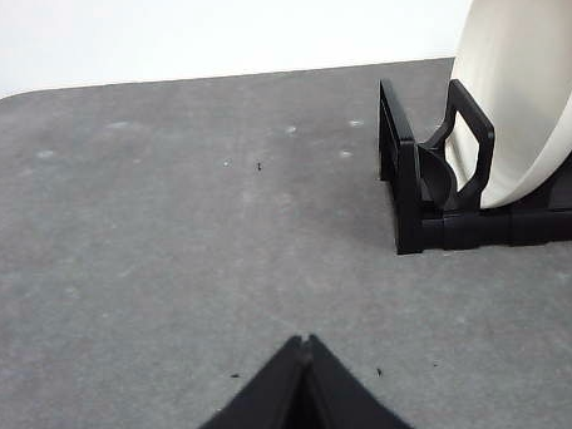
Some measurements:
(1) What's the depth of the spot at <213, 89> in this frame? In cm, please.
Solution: 68.1 centimeters
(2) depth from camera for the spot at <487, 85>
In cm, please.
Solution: 42.4 centimeters
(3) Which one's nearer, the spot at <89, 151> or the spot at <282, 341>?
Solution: the spot at <282, 341>
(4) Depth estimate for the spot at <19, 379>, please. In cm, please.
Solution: 29.6 centimeters
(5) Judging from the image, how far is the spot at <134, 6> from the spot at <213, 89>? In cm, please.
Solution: 13.3 centimeters
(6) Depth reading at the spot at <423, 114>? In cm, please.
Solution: 55.8 centimeters
